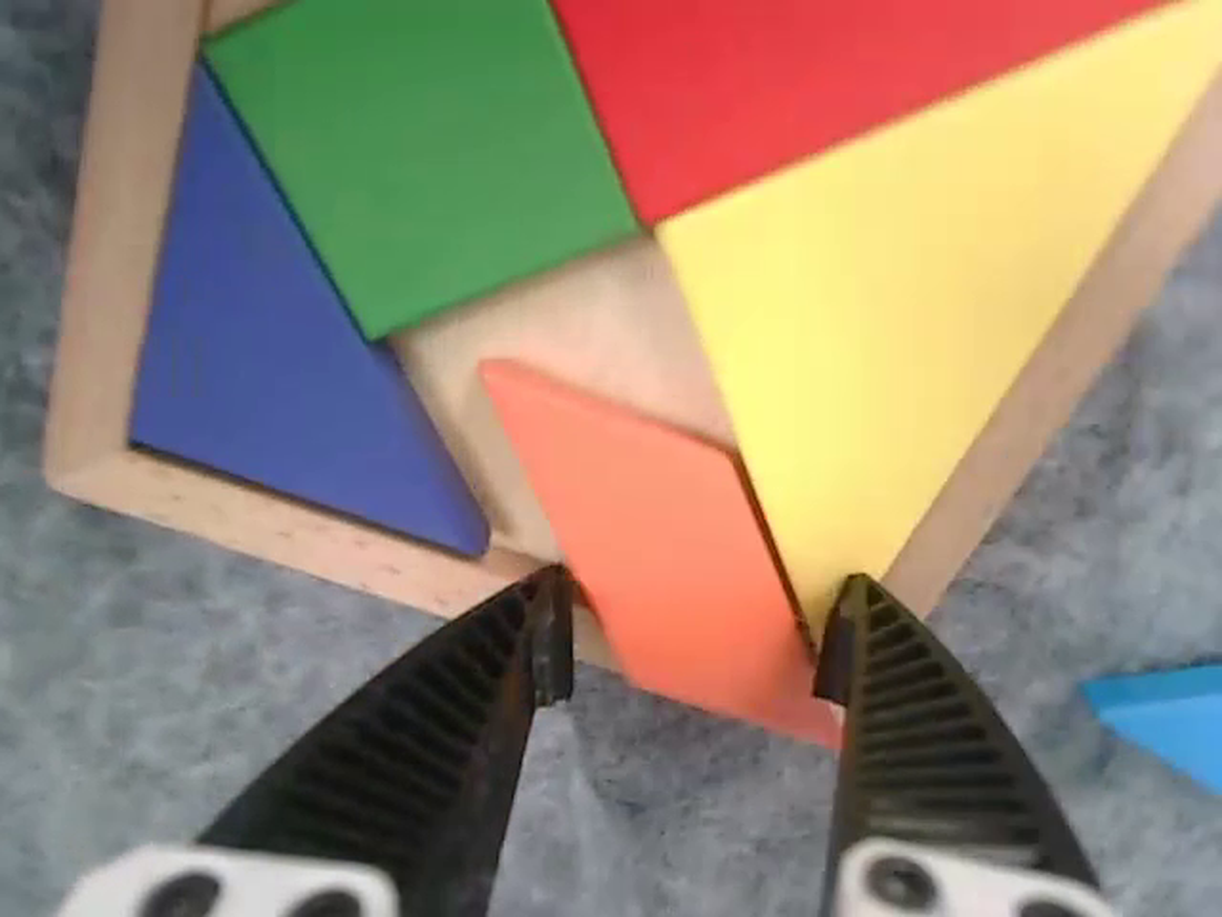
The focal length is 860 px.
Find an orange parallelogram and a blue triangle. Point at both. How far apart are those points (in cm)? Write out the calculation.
Orange parallelogram: at (638, 516), depth ~ 12.8 cm
Blue triangle: at (266, 365), depth ~ 11.8 cm
Offset in the image plane ~ 5.5 cm
Depth offset = 12.8 - 11.8 = 1.0 cm
Total distance = sqrt(offset in the image plane**2 + depth offset**2) = sqrt(5.5**2 + 1.0**2) = 5.6 cm
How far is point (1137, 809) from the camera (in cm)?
15.8
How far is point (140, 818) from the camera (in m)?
0.16
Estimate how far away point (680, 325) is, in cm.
12.0
